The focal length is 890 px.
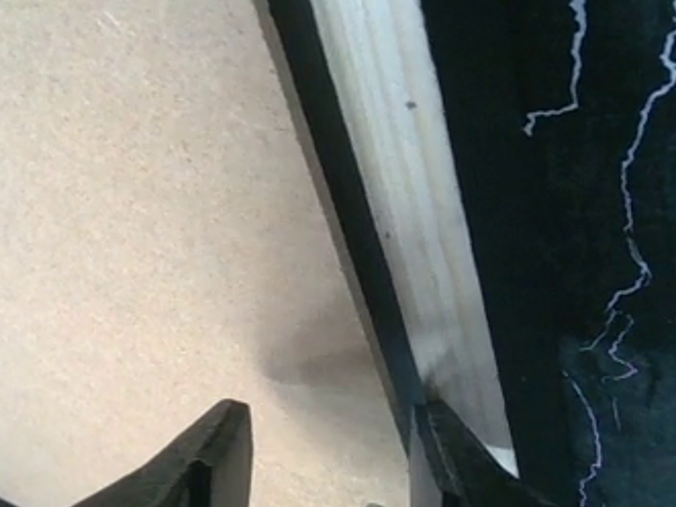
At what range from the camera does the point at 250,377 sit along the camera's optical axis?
19.5cm

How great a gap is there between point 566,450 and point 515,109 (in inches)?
2.95

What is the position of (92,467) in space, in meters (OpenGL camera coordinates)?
(-0.082, -0.072, -0.295)

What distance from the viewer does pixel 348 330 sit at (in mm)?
162

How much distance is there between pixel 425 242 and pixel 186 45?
0.047 meters

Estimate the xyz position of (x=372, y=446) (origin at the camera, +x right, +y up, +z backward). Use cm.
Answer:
(0.8, -4.2, -18.8)

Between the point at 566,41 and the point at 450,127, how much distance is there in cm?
1.9

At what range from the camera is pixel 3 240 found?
0.215 meters

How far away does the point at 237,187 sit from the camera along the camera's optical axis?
6.01 inches

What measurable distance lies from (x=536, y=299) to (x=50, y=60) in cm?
9.3

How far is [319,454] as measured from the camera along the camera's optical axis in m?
0.203

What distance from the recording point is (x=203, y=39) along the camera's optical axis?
0.134 m

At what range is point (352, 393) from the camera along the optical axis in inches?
6.99

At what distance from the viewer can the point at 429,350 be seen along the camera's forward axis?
144mm

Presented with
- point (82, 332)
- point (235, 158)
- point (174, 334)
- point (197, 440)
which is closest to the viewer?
point (197, 440)

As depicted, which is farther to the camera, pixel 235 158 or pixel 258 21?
pixel 235 158

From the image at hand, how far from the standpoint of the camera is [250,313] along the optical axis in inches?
6.98

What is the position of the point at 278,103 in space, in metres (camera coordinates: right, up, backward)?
(-0.009, 0.022, -0.134)

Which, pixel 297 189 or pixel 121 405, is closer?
pixel 297 189

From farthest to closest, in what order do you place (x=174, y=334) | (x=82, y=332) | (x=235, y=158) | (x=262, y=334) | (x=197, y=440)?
(x=82, y=332)
(x=174, y=334)
(x=262, y=334)
(x=235, y=158)
(x=197, y=440)

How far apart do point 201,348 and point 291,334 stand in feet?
0.106

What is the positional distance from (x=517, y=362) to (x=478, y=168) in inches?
1.47

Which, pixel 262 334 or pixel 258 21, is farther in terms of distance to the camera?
pixel 262 334
